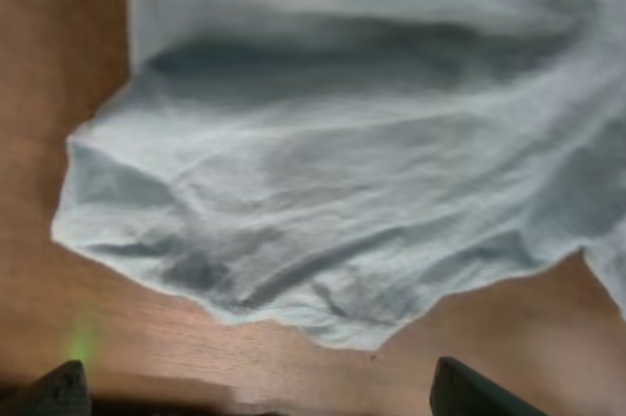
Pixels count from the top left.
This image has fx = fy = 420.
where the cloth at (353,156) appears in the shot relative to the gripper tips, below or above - Above
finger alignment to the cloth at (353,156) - Right by 2.9 cm and up by 3.5 cm
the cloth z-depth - 13.3 cm
